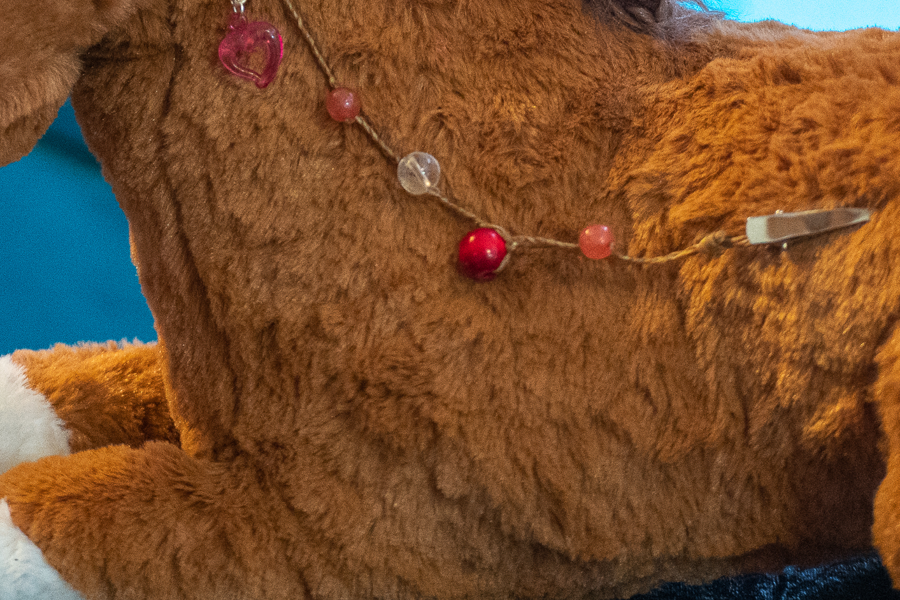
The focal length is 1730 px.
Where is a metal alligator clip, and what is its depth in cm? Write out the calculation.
Pixel: (802, 223)
Opposite edges: (744, 231), (872, 213)
Size in the image = sqrt((872 - 744)**2 + (231 - 213)**2) = 129 px
Actual size ~ 3.2 cm
Distance from the camera = focal length * actual size / size in the image = 1730 * 3.2 / 129 = 42.9 cm
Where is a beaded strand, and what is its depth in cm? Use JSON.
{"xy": [348, 109], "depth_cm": 45.5}
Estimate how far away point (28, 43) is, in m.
0.45
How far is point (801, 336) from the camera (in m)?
0.43
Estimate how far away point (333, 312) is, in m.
0.45
